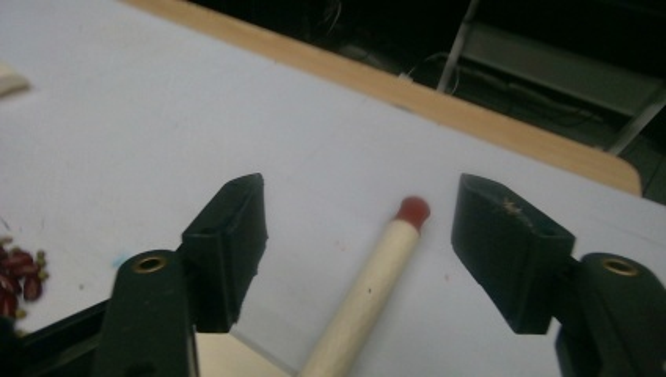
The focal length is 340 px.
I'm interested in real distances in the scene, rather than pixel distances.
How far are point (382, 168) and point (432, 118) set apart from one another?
125 mm

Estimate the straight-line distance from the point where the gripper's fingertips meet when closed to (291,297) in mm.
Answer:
114

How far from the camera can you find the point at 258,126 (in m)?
0.313

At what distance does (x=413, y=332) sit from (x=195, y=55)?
0.368m

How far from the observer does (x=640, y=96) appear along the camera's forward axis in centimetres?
128.5

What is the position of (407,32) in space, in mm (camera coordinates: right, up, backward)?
(357, 741, -1616)

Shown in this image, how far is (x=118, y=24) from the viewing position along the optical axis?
0.427 m

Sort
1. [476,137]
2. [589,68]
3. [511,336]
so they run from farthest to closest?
[589,68]
[476,137]
[511,336]

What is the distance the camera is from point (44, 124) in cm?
28.6

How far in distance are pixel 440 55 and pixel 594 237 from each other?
4.861 ft

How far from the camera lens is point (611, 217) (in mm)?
281

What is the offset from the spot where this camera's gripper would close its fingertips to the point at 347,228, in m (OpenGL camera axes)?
(0.002, -0.022, -0.132)

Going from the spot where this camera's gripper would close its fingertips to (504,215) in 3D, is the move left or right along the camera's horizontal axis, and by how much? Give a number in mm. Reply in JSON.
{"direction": "right", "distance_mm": 30}

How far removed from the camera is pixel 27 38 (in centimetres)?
37.8

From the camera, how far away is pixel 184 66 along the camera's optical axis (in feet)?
1.225

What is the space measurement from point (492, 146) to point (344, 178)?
156 millimetres

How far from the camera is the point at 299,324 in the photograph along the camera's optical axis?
193 mm

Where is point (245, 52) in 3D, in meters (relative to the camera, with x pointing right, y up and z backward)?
(-0.104, 0.163, -0.408)

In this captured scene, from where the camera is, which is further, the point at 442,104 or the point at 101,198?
the point at 442,104

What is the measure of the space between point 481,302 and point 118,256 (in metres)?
0.229

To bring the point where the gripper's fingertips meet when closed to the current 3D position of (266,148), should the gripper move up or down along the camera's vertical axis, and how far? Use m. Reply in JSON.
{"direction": "up", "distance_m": 0.041}

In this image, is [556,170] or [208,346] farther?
[556,170]

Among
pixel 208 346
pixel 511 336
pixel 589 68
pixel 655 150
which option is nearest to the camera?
pixel 208 346

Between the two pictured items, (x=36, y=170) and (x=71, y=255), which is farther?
(x=36, y=170)

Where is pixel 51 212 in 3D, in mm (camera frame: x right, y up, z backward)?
(-188, -16, -227)

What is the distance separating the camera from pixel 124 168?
0.855 feet

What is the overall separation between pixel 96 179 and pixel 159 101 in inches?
4.24
